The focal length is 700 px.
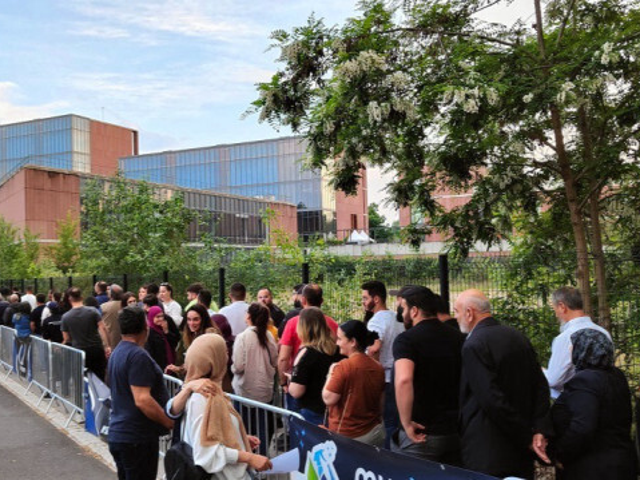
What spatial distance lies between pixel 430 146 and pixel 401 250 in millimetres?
2950

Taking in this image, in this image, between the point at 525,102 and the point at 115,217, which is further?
the point at 115,217

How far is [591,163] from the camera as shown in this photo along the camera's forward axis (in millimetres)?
8614

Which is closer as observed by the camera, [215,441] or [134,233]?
[215,441]

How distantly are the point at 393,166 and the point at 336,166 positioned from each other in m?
1.19

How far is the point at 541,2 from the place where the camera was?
9411 millimetres

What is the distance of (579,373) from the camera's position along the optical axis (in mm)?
4363

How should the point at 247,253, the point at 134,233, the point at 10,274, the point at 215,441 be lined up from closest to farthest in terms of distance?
the point at 215,441, the point at 247,253, the point at 134,233, the point at 10,274

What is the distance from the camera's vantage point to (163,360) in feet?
26.6

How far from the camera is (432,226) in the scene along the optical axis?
32.7 ft

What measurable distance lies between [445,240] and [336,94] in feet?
9.26

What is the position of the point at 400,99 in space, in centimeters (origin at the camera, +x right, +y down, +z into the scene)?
(89, -156, 784)

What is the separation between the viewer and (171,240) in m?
23.2

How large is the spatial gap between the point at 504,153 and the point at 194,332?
458 cm

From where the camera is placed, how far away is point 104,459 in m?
8.49

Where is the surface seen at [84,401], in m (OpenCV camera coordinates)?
(-3.41, 2.35, 10.03)

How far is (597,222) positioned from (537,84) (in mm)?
2264

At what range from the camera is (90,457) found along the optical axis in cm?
861

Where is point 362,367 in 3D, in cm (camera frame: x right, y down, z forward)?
(32, 94, 524)

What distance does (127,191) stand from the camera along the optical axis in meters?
24.0

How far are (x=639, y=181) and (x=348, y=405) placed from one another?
18.0 feet

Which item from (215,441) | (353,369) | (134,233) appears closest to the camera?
(215,441)

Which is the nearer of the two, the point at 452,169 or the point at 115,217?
the point at 452,169
